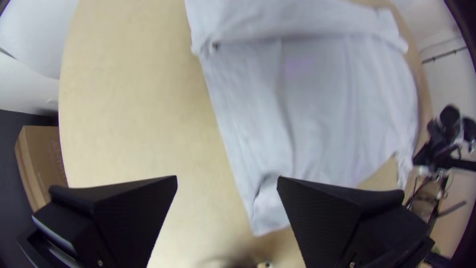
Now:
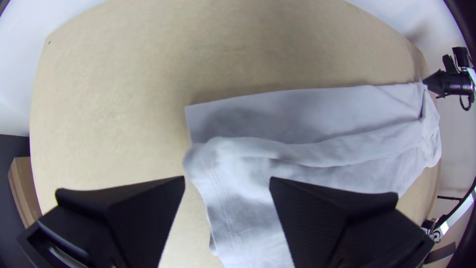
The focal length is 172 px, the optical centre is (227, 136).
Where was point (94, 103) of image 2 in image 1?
[129, 6]
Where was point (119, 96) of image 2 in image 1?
[146, 0]
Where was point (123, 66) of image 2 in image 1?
out of view
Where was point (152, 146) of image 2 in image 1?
[163, 14]
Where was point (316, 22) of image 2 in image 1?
out of view
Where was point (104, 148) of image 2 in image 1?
[133, 21]
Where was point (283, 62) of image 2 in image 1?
out of view
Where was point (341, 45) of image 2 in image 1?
out of view
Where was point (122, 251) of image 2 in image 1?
on the gripper
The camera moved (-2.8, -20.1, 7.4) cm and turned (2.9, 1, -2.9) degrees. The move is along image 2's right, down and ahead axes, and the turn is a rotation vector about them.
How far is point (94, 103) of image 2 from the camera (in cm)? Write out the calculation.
In image 1: (129, 6)
Lens distortion: too large to triangulate
Depth ≈ 13.9 cm
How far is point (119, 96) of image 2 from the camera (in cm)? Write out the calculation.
In image 1: (146, 0)
Lens distortion: too large to triangulate
Depth ≈ 14.3 cm
